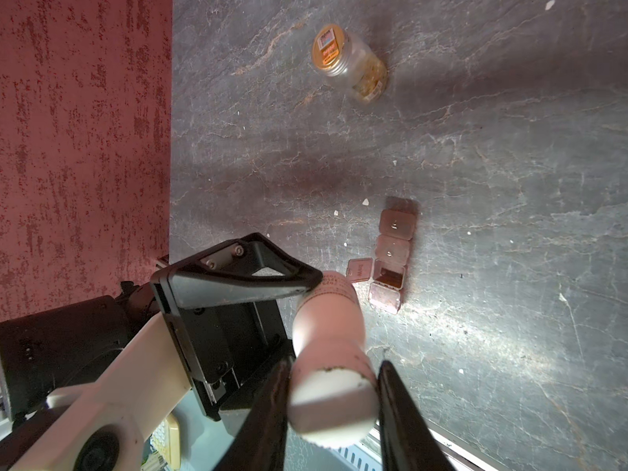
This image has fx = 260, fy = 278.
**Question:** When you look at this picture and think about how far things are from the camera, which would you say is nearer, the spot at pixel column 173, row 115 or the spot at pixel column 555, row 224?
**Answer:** The spot at pixel column 555, row 224

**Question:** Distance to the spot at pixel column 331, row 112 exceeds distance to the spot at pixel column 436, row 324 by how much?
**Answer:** 5.5cm

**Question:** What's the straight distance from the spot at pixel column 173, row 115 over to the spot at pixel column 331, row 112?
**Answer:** 42.7cm

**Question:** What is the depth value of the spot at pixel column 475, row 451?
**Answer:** 29.5cm

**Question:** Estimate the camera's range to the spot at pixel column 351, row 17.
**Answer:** 33.0cm

